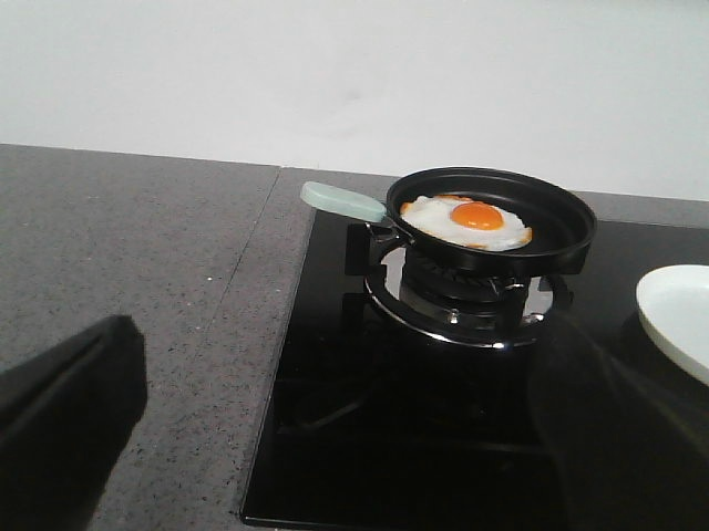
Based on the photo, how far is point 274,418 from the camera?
1.118ft

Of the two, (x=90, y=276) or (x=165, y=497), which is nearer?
(x=165, y=497)

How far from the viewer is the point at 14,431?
0.213 feet

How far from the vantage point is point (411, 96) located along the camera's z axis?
2.233ft

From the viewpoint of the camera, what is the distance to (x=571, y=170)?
28.49 inches

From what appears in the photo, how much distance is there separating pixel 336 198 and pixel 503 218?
0.161m

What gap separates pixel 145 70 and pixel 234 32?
4.86 inches

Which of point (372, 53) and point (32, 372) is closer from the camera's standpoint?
point (32, 372)

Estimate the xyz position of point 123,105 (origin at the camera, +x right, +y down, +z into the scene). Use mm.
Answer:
(-296, -173, 698)

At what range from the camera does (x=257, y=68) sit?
26.28 inches

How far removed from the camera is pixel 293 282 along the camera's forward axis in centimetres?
48.6

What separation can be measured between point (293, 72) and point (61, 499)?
644mm

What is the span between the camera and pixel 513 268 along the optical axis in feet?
1.232

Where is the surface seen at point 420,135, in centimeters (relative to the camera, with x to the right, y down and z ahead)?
(8.4, -13.7, 70.6)

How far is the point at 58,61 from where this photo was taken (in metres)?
0.672

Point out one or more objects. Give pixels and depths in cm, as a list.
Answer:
- black pan [554, 228]: 46.6 cm

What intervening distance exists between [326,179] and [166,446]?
17.18 inches
